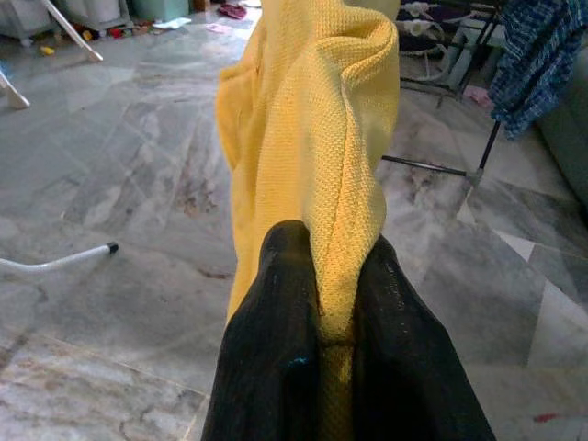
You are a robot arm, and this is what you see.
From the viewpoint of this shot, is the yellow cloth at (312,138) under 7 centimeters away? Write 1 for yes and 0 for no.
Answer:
0
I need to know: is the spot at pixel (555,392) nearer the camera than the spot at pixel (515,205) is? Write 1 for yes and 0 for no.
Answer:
1
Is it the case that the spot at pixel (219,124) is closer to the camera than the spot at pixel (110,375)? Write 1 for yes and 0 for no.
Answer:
1
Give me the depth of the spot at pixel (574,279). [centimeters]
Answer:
111.9
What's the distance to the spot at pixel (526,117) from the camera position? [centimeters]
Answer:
80.4
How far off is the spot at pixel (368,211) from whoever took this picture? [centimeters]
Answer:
7.2
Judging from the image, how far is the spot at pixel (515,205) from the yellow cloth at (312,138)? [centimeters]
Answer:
147.4
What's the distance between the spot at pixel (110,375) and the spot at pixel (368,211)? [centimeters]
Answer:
88.1
